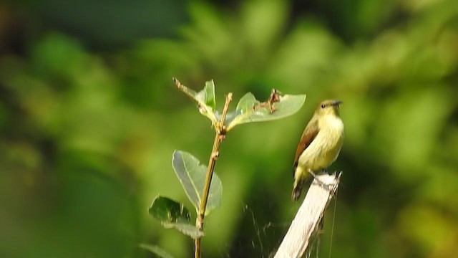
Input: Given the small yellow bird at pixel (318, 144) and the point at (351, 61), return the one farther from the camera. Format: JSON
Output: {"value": "point at (351, 61)"}
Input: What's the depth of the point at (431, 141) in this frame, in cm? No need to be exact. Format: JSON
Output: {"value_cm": 131}
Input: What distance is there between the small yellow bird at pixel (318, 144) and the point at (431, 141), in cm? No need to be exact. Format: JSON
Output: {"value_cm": 30}
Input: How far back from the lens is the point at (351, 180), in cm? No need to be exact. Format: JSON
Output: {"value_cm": 131}
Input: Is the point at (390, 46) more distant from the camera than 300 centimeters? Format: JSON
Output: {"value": false}
